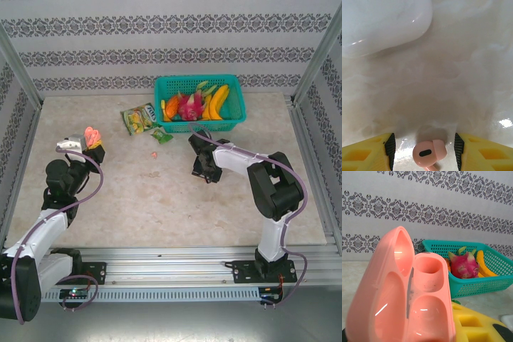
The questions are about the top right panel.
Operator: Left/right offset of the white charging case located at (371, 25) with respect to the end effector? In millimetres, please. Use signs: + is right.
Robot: -26
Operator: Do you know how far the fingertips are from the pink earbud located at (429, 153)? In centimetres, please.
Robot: 0.9
